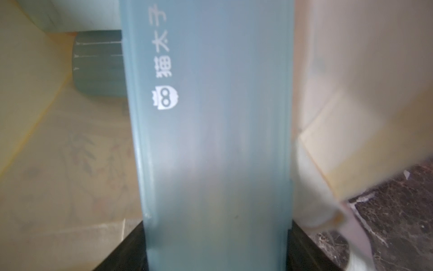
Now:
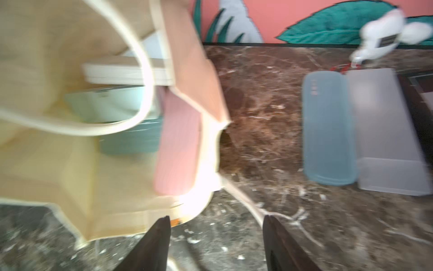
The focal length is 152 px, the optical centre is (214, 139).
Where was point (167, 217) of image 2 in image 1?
moved
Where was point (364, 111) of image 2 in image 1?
out of view
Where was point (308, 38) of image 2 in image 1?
out of view
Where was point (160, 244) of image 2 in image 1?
on the gripper
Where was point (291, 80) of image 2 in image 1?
out of view
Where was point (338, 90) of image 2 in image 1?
out of view
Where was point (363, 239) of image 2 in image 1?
out of view
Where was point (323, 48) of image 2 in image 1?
out of view
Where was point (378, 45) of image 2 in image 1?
out of view
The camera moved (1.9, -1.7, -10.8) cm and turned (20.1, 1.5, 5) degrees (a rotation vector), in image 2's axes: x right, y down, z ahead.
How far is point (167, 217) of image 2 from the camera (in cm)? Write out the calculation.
In image 1: it moved, so can't triangulate
Depth ≈ 8.9 cm
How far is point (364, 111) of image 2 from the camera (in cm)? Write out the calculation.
In image 1: out of view, so can't triangulate
Depth ≈ 26.9 cm
